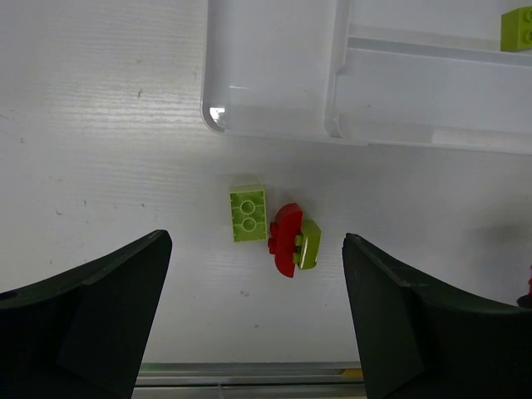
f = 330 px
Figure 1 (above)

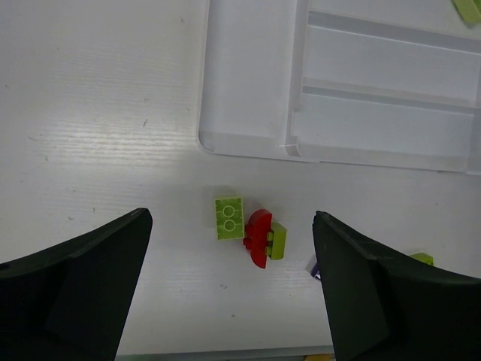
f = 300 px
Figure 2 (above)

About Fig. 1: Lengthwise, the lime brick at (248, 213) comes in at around 0.049 m.
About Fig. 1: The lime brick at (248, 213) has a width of 0.031 m.
